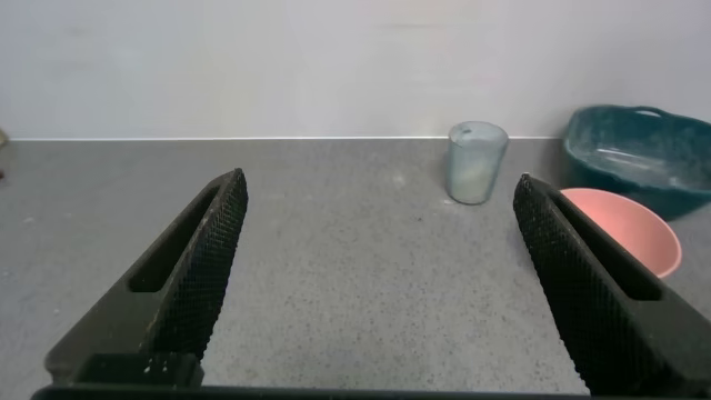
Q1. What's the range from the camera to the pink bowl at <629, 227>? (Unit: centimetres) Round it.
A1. 45

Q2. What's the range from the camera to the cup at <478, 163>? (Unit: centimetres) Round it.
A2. 51

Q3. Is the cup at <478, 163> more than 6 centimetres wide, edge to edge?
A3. yes

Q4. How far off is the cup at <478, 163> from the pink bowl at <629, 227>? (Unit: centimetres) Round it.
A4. 20

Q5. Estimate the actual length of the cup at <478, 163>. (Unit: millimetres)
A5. 132

